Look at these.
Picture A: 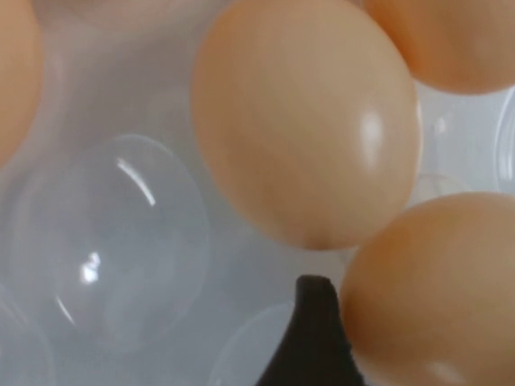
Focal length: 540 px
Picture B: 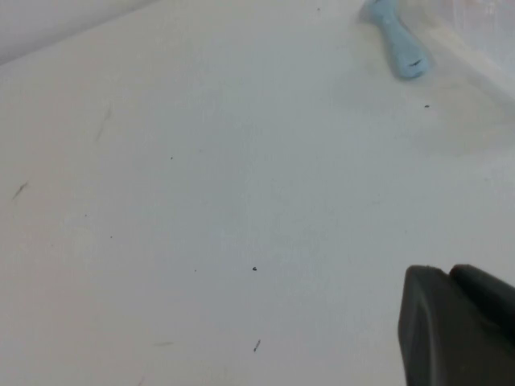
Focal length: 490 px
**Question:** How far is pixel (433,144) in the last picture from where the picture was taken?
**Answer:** Around 30.8 centimeters.

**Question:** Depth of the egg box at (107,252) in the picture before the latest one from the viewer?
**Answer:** The depth is 13.4 centimeters.

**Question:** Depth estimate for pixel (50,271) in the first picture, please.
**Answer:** Roughly 13.3 centimeters.

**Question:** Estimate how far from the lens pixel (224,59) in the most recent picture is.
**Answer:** Maybe 43.8 centimeters.

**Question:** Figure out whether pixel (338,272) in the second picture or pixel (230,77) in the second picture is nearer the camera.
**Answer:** Looks like pixel (338,272) in the second picture.

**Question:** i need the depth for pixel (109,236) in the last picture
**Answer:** I'd estimate 33.3 centimeters.

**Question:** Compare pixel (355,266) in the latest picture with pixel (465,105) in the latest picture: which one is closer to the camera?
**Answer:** I'd say pixel (355,266) in the latest picture.

